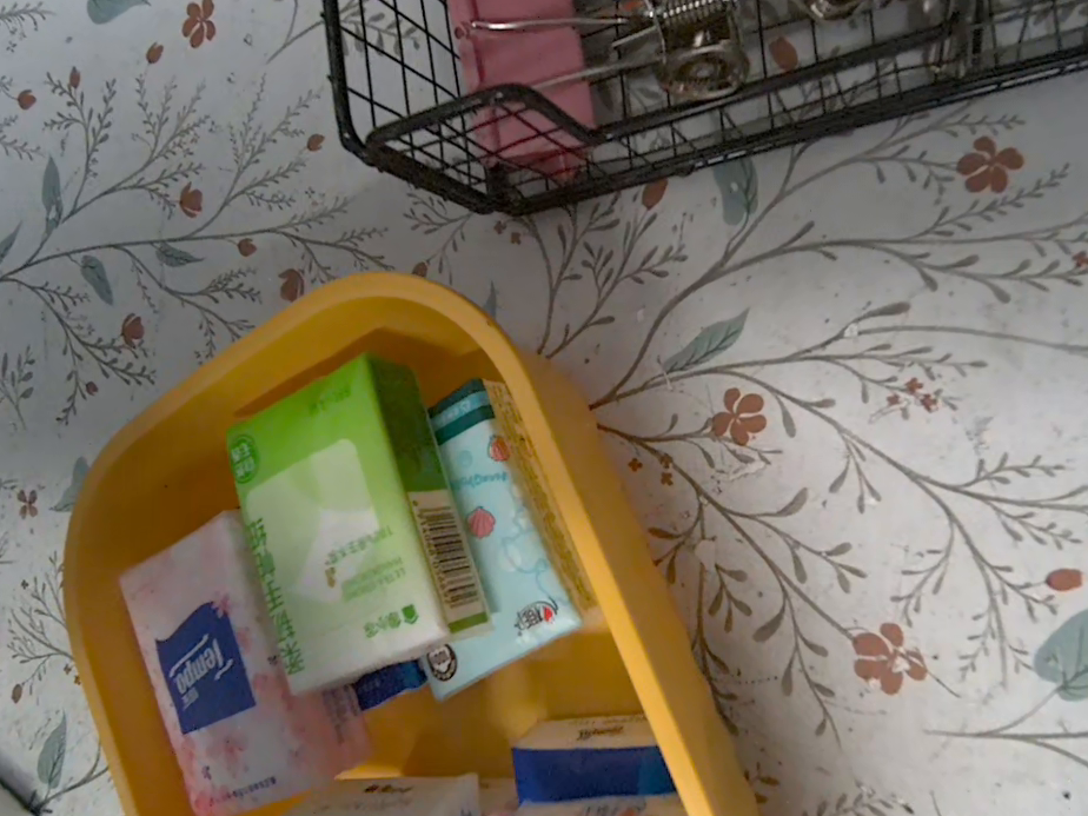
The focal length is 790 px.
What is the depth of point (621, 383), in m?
0.252
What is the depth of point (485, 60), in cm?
22.8
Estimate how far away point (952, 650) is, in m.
0.222
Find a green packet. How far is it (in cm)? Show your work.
Pixel: (338, 470)
Opposite edges: (305, 387), (393, 662)
Apparent size = √((393 - 305)² + (662 - 387)²) = 289 px
Actual size ≈ 7.3 cm
Depth = focal length × actual size / apparent size = 790 × 7.3 / 289 = 20.0 cm
